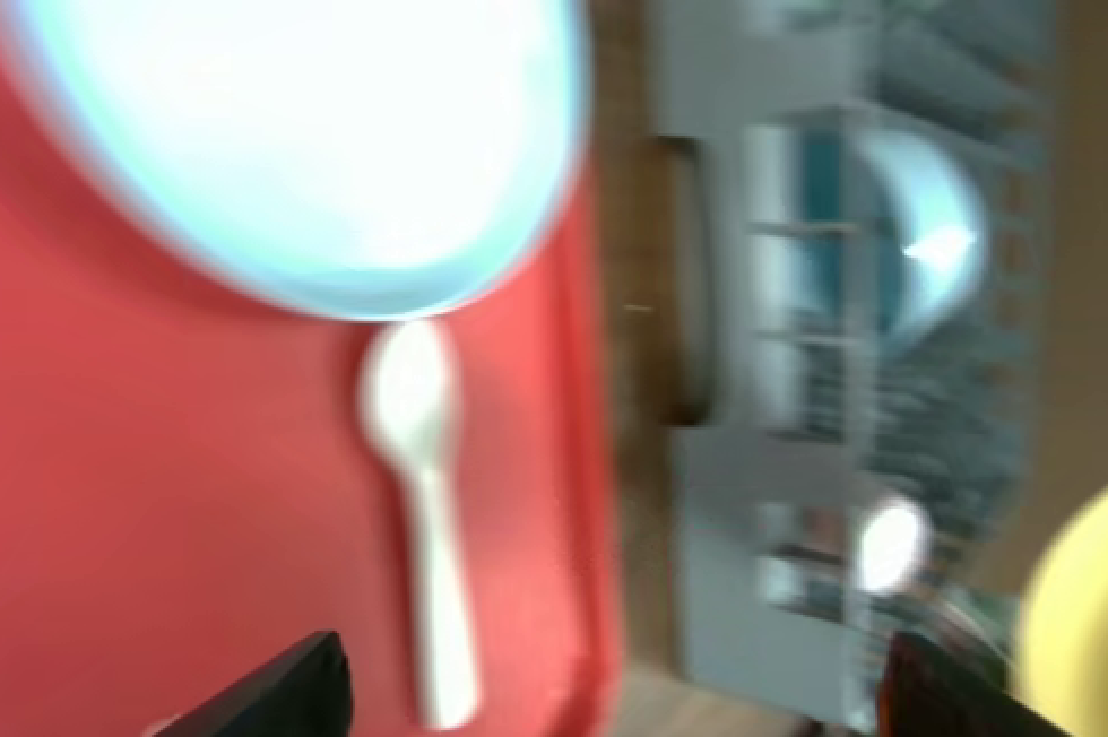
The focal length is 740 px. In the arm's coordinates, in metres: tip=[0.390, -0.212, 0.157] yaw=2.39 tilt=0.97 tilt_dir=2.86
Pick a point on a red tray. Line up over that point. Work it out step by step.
Red tray: pixel (152, 527)
Where the gripper would land: (133, 501)
Error right in the picture ~ 0.005 m
Error up in the picture ~ -0.008 m
Picture right, in the arm's axes = (cos(yaw), sin(yaw)) = (cos(2.39), sin(2.39)) = (-0.731, 0.683)
Picture up, in the arm's axes = (-sin(yaw), cos(yaw)) = (-0.683, -0.731)
Move = error right * picture right + error up * picture up = 0.005 * (-0.731, 0.683) + (-0.008) * (-0.683, -0.731) = (0.002, 0.009) m
Target = tip + move = (0.390, -0.212) + (0.002, 0.009) = (0.392, -0.203) m
Distance to move = sqrt(0.002**2 + 0.009**2) = 0.009 m
Lined up before the move (within 0.02 m)? 0.009 < 0.02, so yes
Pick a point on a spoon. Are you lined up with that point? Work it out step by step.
Spoon: pixel (408, 369)
Where the gripper would land: (133, 501)
Error right in the picture ~ 0.080 m
Error up in the picture ~ 0.035 m
Picture right, in the arm's axes = (cos(yaw), sin(yaw)) = (cos(2.39), sin(2.39)) = (-0.731, 0.683)
Picture up, in the arm's axes = (-sin(yaw), cos(yaw)) = (-0.683, -0.731)
Move = error right * picture right + error up * picture up = 0.080 * (-0.731, 0.683) + 0.035 * (-0.683, -0.731) = (-0.082, 0.029) m
Target = tip + move = (0.390, -0.212) + (-0.082, 0.029) = (0.308, -0.183) m
Distance to move = sqrt((-0.082)**2 + 0.029**2) = 0.087 m
Lined up (within 0.02 m)? 0.087 >= 0.02, so no
